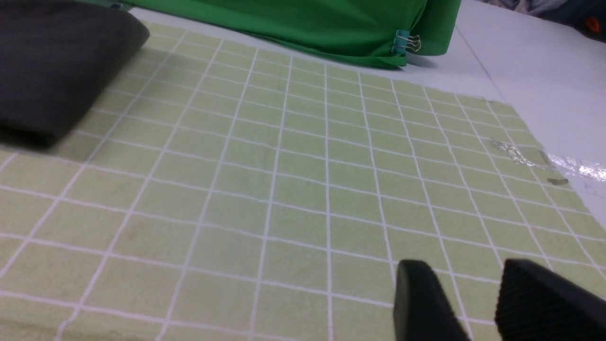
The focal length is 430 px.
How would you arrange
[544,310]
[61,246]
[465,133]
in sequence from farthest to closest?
[465,133] → [61,246] → [544,310]

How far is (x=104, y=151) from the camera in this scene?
33.8cm

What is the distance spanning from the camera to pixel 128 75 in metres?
0.439

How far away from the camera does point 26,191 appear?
0.289m

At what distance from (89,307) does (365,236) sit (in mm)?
192

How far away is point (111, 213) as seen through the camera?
291 mm

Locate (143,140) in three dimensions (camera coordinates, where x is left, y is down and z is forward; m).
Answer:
(0.141, -0.032, 0.360)

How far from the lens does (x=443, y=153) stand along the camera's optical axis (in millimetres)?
471

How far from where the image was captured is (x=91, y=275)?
0.825 ft

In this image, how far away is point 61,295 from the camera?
237 millimetres

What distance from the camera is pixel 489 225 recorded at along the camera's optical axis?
0.385 m

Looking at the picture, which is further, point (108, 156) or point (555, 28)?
point (555, 28)

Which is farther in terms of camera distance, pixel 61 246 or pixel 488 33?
pixel 488 33

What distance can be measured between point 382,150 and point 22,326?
1.092ft

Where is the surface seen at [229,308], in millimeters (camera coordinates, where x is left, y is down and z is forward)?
(49, 78, 256)

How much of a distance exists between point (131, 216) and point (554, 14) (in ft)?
4.580

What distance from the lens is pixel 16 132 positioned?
33.1 cm

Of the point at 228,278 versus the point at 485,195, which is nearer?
the point at 228,278

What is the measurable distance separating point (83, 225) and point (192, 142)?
124 millimetres

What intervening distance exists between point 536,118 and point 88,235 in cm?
59.1

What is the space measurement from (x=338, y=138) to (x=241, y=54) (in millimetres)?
196

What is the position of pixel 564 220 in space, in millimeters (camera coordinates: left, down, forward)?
(-246, 41, 421)

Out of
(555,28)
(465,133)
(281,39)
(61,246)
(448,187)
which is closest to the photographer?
(61,246)
